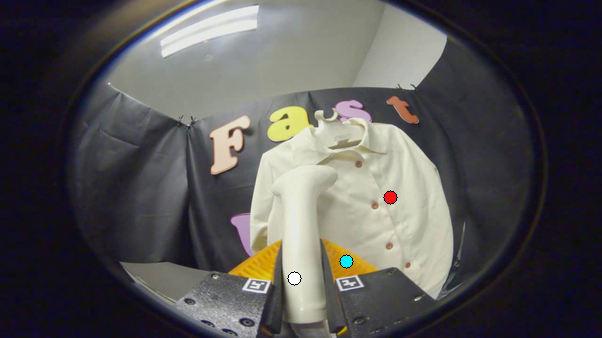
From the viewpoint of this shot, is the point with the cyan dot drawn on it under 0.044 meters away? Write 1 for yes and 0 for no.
0

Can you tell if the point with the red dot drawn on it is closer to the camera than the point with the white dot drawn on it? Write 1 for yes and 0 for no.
0

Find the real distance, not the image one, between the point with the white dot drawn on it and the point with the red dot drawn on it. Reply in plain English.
The point with the red dot drawn on it lies at a distance from the point with the white dot drawn on it of about 0.27 meters.

